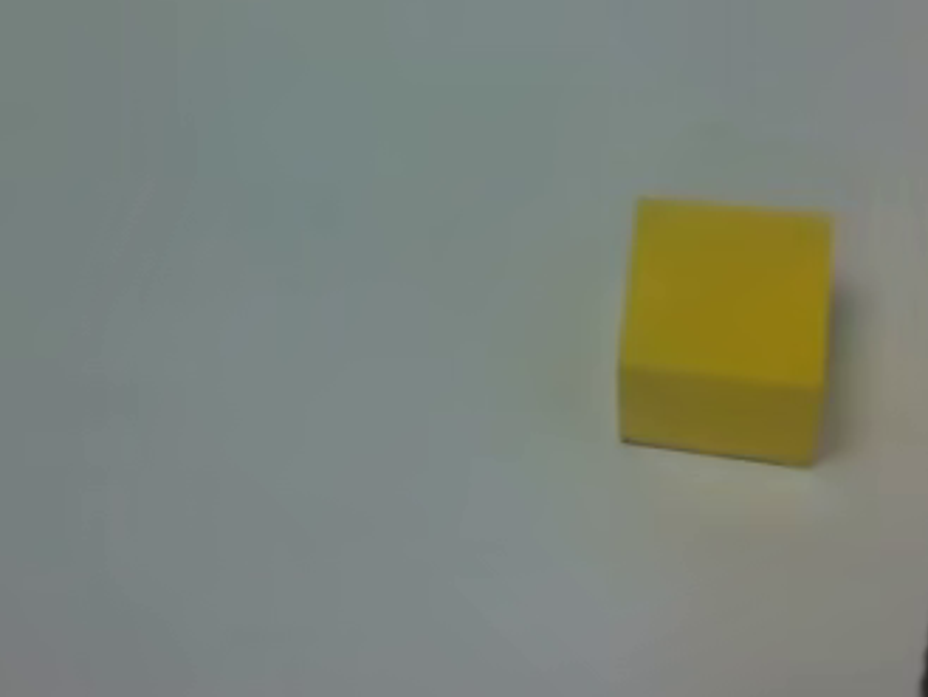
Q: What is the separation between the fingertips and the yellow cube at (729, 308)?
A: 253 mm.
